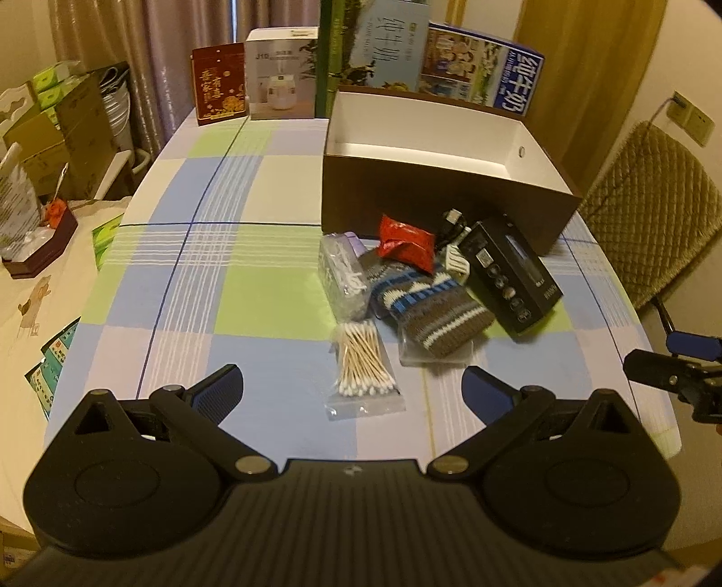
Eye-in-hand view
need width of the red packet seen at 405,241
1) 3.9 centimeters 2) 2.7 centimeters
1)
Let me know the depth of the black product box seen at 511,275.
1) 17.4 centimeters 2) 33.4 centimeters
2)
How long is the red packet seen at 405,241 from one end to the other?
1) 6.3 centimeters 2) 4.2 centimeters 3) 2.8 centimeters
1)
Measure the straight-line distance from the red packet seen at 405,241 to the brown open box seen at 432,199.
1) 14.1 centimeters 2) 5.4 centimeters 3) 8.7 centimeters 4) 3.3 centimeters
3)
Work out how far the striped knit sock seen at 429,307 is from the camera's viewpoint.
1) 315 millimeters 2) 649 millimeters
1)
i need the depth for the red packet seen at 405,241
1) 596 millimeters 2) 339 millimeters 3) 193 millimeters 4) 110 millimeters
2)
